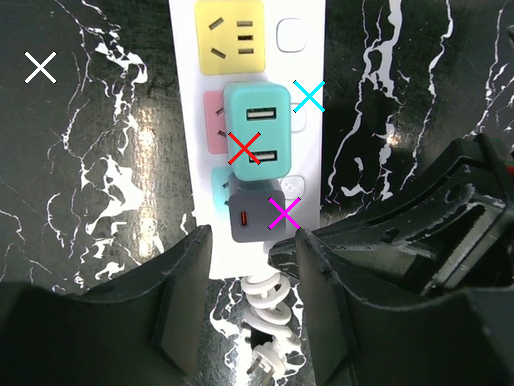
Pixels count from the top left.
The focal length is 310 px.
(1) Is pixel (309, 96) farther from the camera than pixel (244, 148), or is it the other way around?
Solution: pixel (309, 96)
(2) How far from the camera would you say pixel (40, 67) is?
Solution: 177mm
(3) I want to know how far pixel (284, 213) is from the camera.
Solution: 156mm
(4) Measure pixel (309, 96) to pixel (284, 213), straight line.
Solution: 67mm
